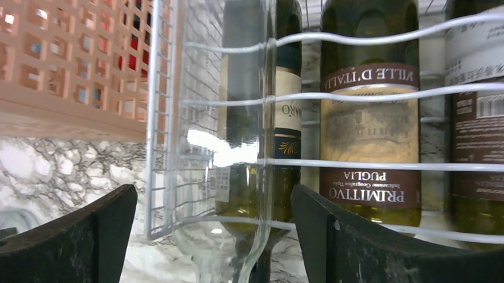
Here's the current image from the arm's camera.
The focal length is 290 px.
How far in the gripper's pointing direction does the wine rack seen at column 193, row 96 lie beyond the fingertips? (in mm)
77 millimetres

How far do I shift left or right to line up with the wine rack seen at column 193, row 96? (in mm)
Left: 17 millimetres

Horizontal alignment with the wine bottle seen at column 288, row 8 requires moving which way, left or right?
Right

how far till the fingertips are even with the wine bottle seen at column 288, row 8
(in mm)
166 millimetres

